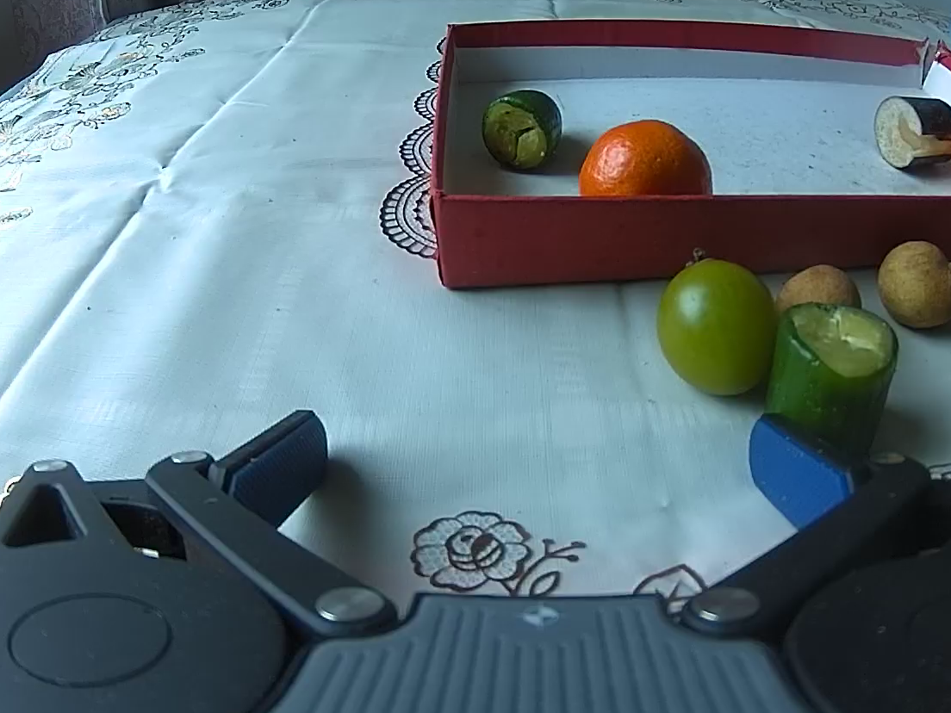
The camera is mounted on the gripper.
**Question:** Does sliding the green round fruit at column 521, row 124 across to the green tomato at column 717, row 319 bring it closer to the camera or take it farther from the camera?
**Answer:** closer

**Question:** how far and which way, in camera directions (left/right, up/down, forward/back), is the cream embroidered cloth at column 177, row 241 from the green tomato at column 717, row 319? (in centimeters) No need to be exact. Positive means left and up and forward.
**Answer:** +19, +2, +7

**Question:** in this photo, which way does the cream embroidered cloth at column 177, row 241 have to slide to end up at the red box at column 755, row 93: right or left?
**Answer:** right

**Question:** With the gripper camera view in mind, would the green round fruit at column 521, row 124 be narrower than 6.6 centimetres?
**Answer:** Yes.

**Question:** In relation to the green round fruit at column 521, row 124, is the red box at column 755, row 93 right or left in the image?
**Answer:** right

**Question:** Relative to the photo, should the green tomato at column 717, row 319 be pushed down or up so it arrives at the red box at column 755, row 93?
**Answer:** up

**Question:** If the green round fruit at column 521, row 124 is your reference, is the cream embroidered cloth at column 177, row 241 up or down in this image?
**Answer:** down

